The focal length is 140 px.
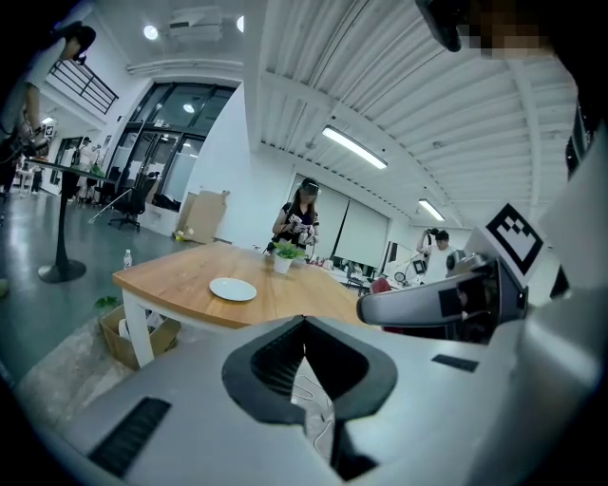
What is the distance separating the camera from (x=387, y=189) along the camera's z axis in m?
3.325

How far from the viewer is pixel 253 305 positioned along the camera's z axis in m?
0.407

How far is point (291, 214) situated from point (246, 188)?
234.9 cm

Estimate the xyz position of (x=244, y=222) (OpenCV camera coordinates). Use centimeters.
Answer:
(-137.7, -51.1, 317.8)

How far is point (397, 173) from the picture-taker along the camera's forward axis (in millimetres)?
2501

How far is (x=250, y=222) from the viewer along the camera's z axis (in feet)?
10.538

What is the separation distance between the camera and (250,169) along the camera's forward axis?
305.0 centimetres

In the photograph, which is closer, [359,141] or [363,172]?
[359,141]

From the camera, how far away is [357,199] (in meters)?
3.869

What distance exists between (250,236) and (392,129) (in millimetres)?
3419

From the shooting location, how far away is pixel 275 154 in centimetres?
313.4

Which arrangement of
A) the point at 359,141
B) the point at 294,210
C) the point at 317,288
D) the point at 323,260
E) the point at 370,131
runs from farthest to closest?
the point at 323,260
the point at 359,141
the point at 370,131
the point at 294,210
the point at 317,288

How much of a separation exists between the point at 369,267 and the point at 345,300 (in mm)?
4242

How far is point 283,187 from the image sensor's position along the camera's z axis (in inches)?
130.44

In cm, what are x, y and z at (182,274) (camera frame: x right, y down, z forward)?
(-41.7, 10.5, 40.5)

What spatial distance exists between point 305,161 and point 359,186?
1680mm

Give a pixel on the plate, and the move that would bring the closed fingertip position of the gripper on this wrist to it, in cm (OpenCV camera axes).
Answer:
(232,288), offset (-25.5, 9.7, 34.4)

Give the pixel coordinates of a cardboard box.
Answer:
(118, 344)
